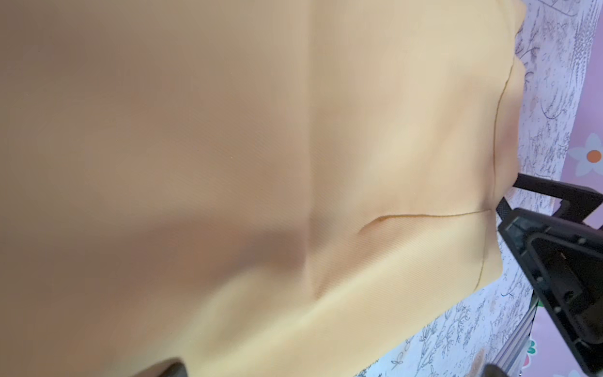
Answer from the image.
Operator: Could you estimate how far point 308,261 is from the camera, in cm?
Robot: 11.6 cm, roughly.
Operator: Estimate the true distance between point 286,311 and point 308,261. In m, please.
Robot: Looks like 0.017 m.
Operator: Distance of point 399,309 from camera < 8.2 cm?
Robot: No
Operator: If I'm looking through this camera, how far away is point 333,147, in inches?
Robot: The depth is 4.4 in.
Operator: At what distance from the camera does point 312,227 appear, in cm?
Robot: Around 11.4 cm.
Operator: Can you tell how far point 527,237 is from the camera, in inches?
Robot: 6.9 in or so.
